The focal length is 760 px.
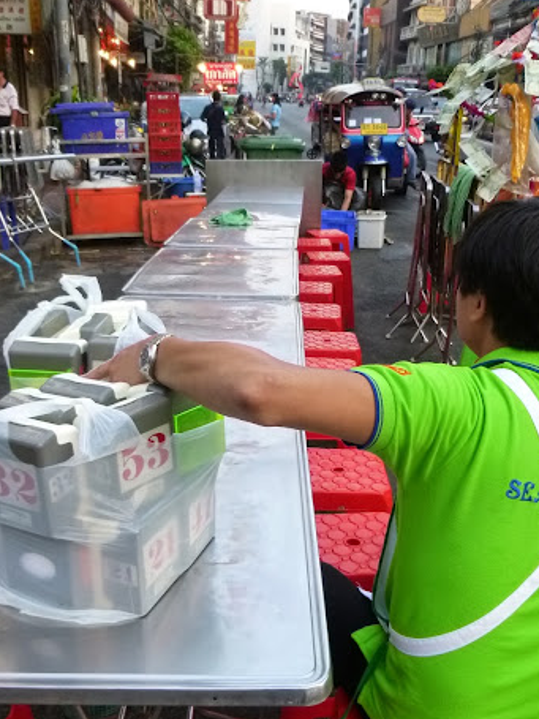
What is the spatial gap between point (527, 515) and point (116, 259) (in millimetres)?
8663

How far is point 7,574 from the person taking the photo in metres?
1.48

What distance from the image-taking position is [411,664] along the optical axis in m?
1.54

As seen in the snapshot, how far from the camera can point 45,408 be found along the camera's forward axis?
136cm

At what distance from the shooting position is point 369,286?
8.46 meters

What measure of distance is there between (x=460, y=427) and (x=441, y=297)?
4.90m

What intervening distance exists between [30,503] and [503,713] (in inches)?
40.3

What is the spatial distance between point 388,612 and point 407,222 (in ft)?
37.3

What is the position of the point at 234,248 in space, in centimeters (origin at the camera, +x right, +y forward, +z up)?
(-23, 512, 74)

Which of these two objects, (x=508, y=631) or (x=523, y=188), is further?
(x=523, y=188)

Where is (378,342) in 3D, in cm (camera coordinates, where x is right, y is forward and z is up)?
(95, 662, 15)

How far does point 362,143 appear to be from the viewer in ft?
43.7

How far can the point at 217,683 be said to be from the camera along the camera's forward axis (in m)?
1.31

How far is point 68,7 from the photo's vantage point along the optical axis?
42.7ft

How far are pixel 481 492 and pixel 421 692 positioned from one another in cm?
47

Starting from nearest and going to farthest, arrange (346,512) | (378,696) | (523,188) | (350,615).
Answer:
(378,696)
(350,615)
(346,512)
(523,188)

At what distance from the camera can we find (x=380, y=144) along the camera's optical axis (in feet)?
44.0

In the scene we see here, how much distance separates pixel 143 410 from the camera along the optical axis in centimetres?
140

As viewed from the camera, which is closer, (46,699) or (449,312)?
(46,699)

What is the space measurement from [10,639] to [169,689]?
0.34 meters

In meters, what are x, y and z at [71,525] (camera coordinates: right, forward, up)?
(-0.35, 1.35, -0.30)

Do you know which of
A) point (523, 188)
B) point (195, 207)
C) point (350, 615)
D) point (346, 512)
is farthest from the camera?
point (195, 207)

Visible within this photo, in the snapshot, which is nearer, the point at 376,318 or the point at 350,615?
the point at 350,615
